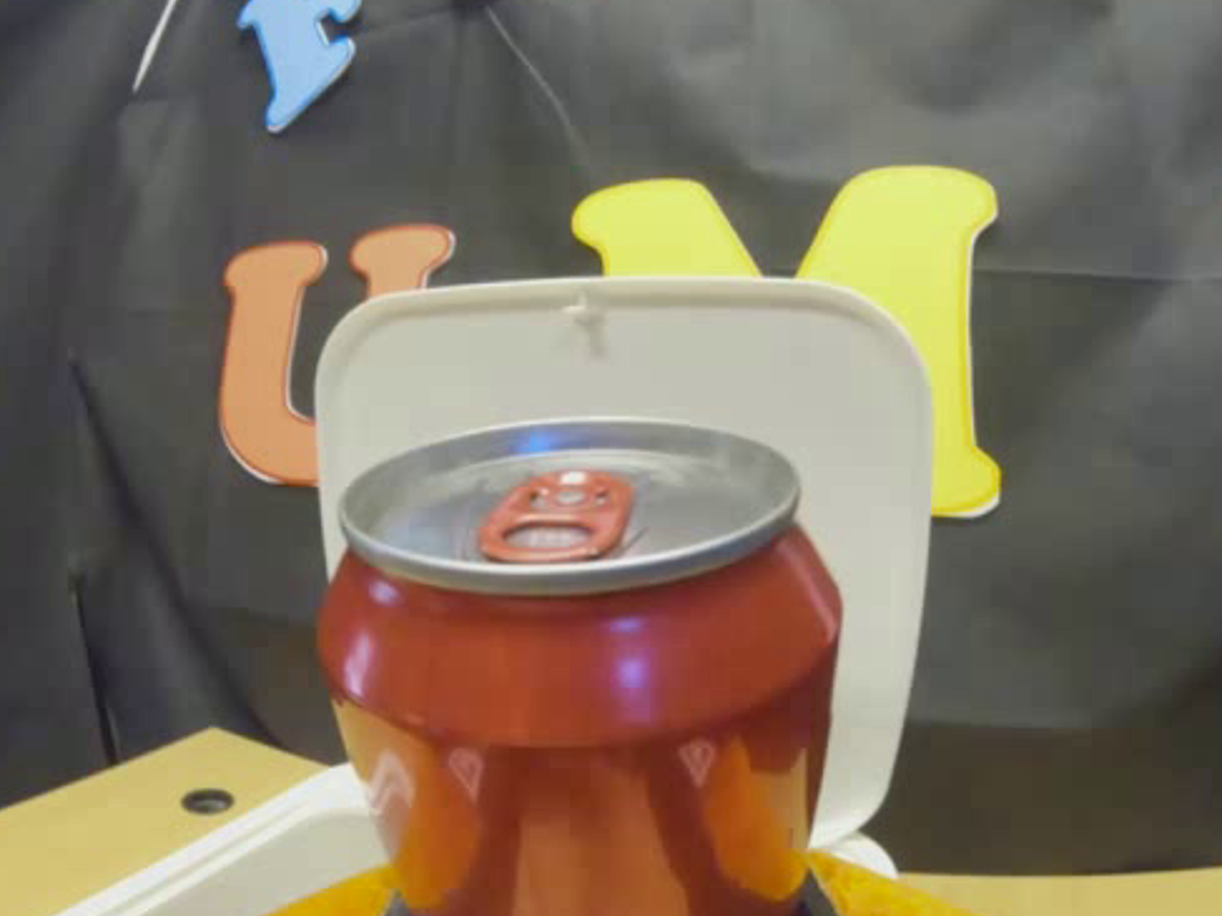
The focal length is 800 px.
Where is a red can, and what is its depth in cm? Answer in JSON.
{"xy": [580, 613], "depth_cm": 7.7}
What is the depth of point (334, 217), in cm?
77.6
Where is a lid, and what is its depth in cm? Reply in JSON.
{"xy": [538, 508], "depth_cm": 9.0}
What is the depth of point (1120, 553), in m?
0.488
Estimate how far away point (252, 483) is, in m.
0.826
